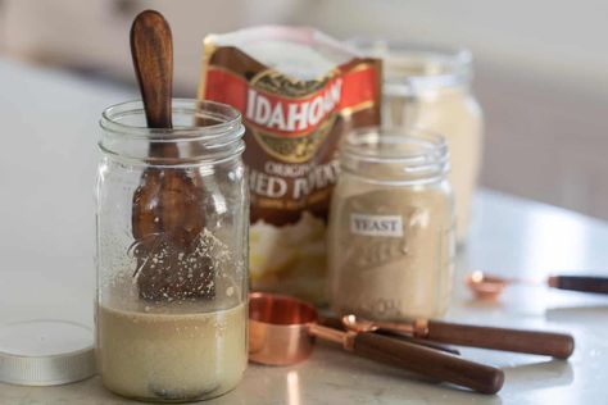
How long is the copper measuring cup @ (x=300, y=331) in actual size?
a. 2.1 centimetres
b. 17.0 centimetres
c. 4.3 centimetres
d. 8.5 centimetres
b.
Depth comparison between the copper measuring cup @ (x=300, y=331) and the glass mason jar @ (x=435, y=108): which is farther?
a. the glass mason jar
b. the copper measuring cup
a.
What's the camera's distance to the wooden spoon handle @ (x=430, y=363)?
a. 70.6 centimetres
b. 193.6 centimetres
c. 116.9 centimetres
c.
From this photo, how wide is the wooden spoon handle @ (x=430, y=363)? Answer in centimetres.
1.7 centimetres.
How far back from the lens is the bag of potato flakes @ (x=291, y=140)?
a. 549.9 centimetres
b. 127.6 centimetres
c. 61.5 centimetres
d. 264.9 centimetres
b.
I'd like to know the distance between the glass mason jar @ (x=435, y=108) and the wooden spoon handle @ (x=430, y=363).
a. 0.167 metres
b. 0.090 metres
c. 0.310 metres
c.
